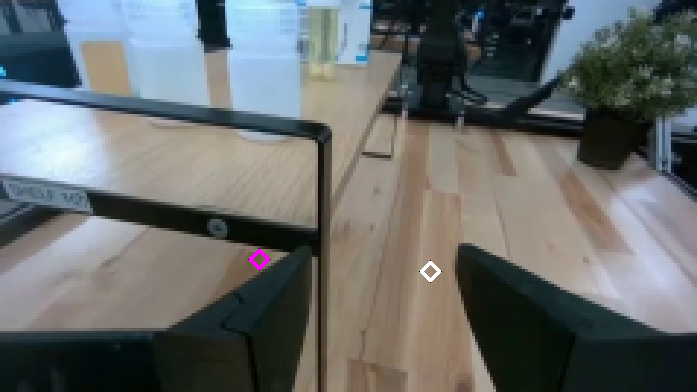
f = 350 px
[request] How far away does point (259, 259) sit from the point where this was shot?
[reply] Roughly 12.5 inches.
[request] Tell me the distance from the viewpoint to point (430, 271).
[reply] Around 12.6 inches.
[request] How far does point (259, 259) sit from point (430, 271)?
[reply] Looks like 6.1 inches.
